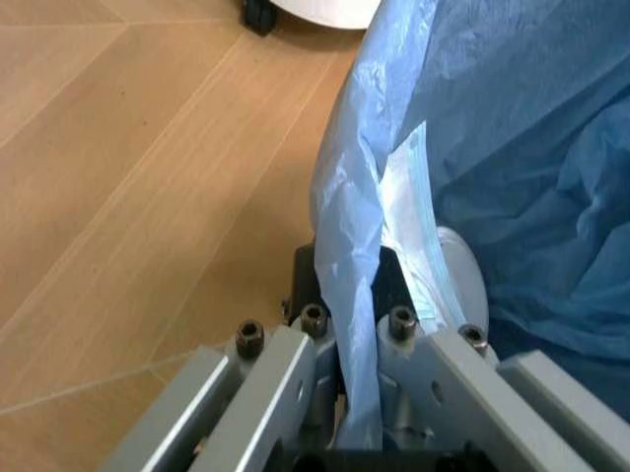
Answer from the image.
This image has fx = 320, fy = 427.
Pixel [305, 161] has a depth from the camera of 49.2 centimetres.
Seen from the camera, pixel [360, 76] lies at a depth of 9.0 centimetres.
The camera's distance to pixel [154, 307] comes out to 38.8 centimetres.
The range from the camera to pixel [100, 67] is 47.3 centimetres.
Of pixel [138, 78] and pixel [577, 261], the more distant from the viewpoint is pixel [138, 78].
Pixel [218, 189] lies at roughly 45.0 centimetres from the camera.
